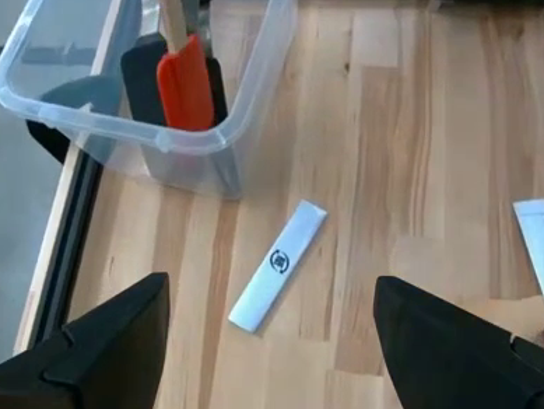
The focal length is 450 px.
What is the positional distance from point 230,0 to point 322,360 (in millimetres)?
384

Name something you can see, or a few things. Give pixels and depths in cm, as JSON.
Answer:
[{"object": "black spatula", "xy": [144, 77], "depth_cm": 36.2}, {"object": "white sleeve", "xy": [274, 262], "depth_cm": 38.9}]

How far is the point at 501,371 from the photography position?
65 millimetres

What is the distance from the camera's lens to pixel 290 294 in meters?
0.383

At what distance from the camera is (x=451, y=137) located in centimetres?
42.5

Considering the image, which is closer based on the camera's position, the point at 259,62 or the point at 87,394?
the point at 87,394

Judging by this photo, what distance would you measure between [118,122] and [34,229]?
123.3 cm

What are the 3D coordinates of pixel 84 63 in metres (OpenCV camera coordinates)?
(-0.167, -0.125, 0.395)

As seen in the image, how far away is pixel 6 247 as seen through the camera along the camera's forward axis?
1.312 m

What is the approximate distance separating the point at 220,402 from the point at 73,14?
0.339m

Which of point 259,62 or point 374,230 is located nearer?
point 259,62

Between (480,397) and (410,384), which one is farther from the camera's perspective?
(410,384)

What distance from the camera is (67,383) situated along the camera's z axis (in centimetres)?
5.7

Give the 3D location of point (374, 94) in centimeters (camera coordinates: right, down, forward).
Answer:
(9.6, -10.4, 44.6)

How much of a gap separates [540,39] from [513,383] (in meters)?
0.483

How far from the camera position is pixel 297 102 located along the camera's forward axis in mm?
450

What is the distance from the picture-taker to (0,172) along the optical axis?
55.41 inches

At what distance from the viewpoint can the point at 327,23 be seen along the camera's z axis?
48.0cm
